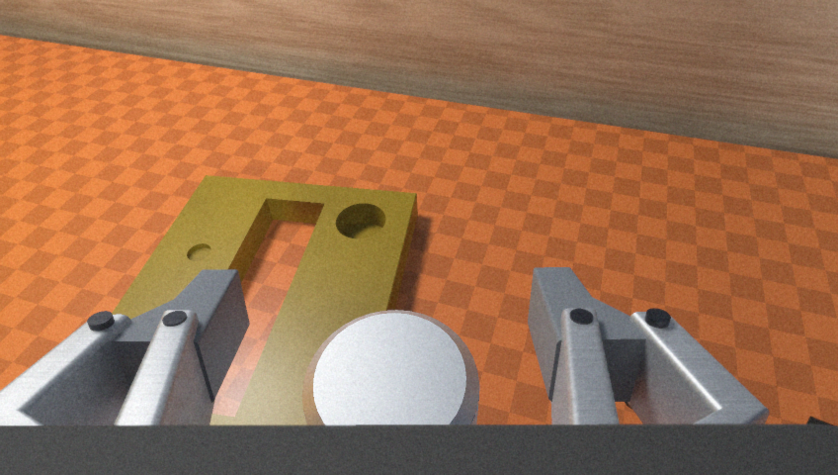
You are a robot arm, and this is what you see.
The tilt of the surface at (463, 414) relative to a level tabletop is 45°.
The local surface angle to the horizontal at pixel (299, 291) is 0°.
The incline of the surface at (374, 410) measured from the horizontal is 0°.
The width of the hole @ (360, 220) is 3 centimeters.
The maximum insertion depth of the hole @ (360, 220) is 2 centimeters.
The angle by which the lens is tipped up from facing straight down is 43°.
